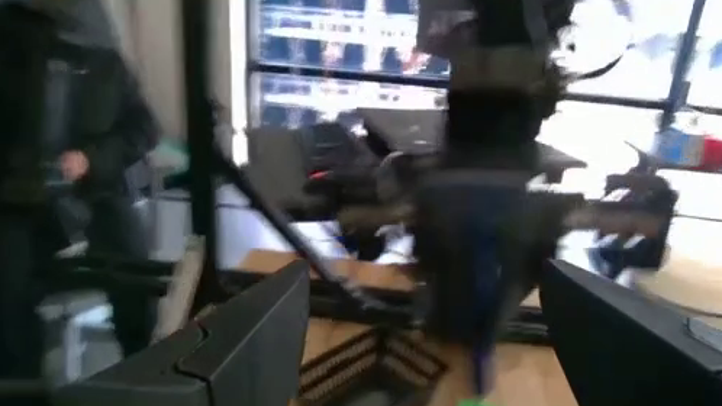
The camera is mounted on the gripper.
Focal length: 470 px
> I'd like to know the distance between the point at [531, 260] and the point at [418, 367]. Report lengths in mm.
374 millimetres
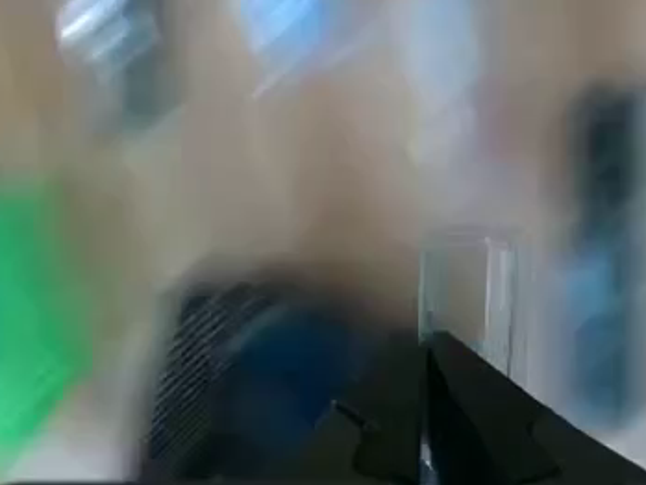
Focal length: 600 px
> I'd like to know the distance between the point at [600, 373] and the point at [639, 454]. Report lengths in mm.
38 millimetres
